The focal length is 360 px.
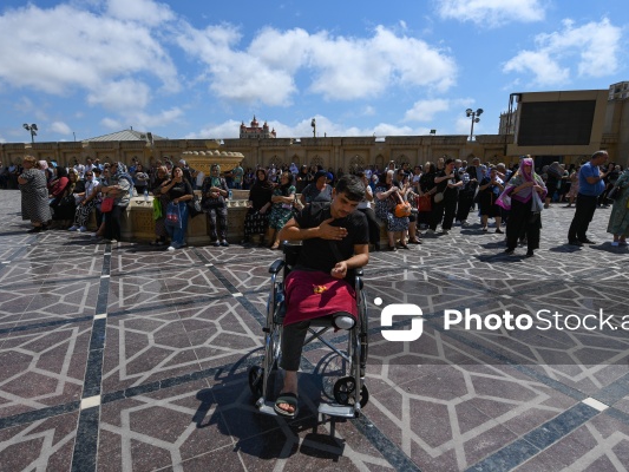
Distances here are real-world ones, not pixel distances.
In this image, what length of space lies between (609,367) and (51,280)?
6.79m

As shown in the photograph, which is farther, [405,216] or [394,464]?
[405,216]

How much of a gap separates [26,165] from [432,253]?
9.43m

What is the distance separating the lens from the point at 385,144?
23234 millimetres

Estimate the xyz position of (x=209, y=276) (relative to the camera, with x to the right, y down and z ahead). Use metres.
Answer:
(-1.60, 0.62, 5.54)

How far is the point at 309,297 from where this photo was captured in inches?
94.9

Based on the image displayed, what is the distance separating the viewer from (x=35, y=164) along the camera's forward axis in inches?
361

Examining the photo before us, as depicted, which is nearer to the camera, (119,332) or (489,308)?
(119,332)

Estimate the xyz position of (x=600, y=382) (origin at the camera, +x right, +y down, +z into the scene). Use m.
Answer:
(2.31, 1.19, 2.85)

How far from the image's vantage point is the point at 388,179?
7366 mm

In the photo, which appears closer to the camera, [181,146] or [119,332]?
[119,332]

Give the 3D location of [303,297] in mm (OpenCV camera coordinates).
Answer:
(-70, 415, 2417)

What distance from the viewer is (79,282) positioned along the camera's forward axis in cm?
521

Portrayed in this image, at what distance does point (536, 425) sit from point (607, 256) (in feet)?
20.8

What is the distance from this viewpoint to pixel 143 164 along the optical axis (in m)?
26.0

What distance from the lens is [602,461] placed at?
2069mm

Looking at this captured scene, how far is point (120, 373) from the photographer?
2974 mm

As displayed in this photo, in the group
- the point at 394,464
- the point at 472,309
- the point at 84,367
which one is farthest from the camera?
the point at 472,309

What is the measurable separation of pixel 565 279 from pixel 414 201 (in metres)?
4.20

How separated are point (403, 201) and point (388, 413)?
567cm

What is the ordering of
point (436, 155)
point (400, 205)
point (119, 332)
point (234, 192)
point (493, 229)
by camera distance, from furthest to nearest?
point (436, 155)
point (234, 192)
point (493, 229)
point (400, 205)
point (119, 332)

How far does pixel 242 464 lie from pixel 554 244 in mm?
8477

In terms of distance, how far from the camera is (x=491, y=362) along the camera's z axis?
316 centimetres
